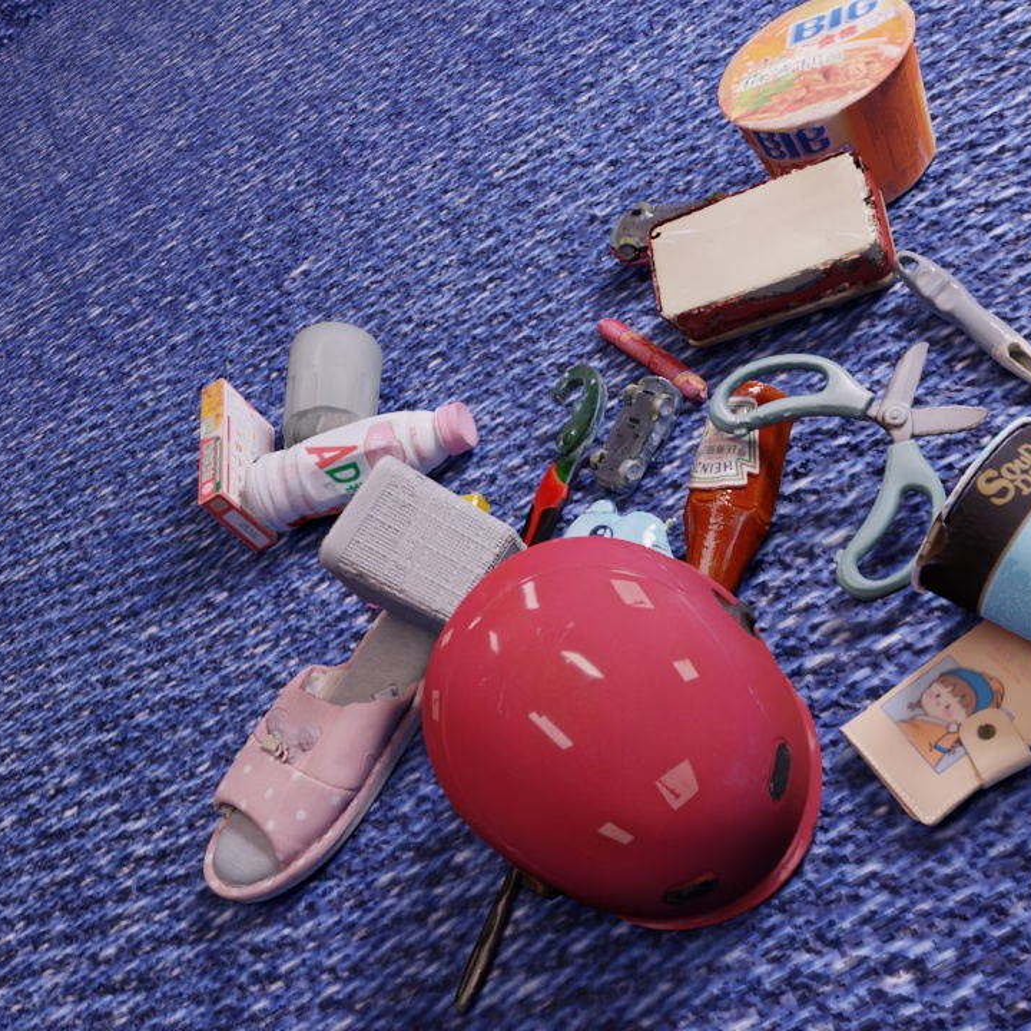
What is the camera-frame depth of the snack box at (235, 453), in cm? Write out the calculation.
Edges: (232, 386), (237, 537)
Physical span across the view ~ 13.4 cm
Span in the image = sqrt((237 - 232)**2 + (537 - 386)**2) = 151 px
Focal length ~ 1310 px
Depth = focal length * physical span / span in the image = 1310 * 13.4 / 151 = 116.3 cm
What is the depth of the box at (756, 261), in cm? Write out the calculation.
Edges: (654, 289), (886, 213)
Physical span across the view ~ 17.7 cm
Span in the image = sqrt((886 - 654)**2 + (289 - 213)**2) = 244 px
Depth = focal length * physical span / span in the image = 1310 * 17.7 / 244 = 95.0 cm
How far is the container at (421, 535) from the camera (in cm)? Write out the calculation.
Edges: (345, 507), (475, 586)
Physical span across the view ~ 10.5 cm
Span in the image = sqrt((475 - 345)**2 + (586 - 507)**2) = 152 px
Depth = focal length * physical span / span in the image = 1310 * 10.5 / 152 = 90.5 cm
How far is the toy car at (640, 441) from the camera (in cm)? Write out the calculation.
Edges: (662, 378), (608, 490)
Physical span across the view ~ 9.2 cm
Span in the image = sqrt((662 - 608)**2 + (490 - 378)**2) = 124 px
Depth = focal length * physical span / span in the image = 1310 * 9.2 / 124 = 97.2 cm
